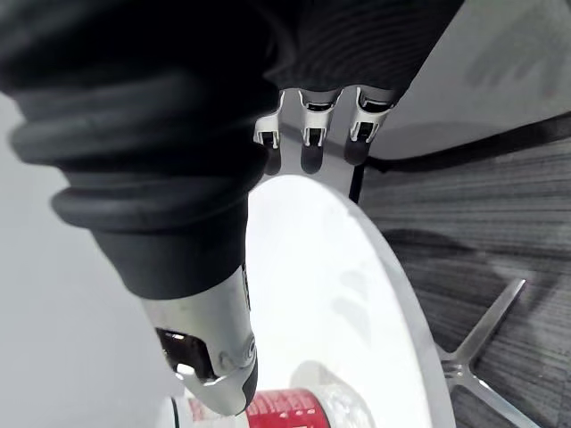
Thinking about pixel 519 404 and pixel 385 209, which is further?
pixel 385 209

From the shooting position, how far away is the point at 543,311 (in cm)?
51.5

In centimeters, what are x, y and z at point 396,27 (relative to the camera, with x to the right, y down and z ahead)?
(2.9, -4.8, 6.7)

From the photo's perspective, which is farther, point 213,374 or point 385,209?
point 385,209

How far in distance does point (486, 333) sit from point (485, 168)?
391 millimetres

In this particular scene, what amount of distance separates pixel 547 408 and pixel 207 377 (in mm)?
709

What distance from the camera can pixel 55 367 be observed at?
58.9cm

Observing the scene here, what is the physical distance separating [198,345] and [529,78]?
1.556 feet

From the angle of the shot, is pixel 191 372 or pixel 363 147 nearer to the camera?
pixel 191 372

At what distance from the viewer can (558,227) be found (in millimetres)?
528

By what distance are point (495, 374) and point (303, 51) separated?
2.442 ft

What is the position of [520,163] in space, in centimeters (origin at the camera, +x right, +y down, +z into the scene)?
(54.7, -13.4, 60.9)

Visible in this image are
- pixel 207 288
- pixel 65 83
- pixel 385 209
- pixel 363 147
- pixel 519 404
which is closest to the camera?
pixel 65 83

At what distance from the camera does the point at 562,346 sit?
1.576 ft

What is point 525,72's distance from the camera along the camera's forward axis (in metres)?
0.32

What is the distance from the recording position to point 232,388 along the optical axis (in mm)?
85

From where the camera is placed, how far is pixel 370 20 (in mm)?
65

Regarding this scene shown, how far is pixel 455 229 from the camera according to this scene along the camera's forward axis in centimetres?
70.2

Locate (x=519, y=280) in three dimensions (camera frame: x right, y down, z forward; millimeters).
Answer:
(500, 120, 558)

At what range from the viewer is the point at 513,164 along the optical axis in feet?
2.04

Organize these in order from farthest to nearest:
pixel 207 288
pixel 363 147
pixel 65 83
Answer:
pixel 363 147
pixel 207 288
pixel 65 83

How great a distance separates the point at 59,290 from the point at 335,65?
0.76 m

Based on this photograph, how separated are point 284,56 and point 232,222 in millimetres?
42
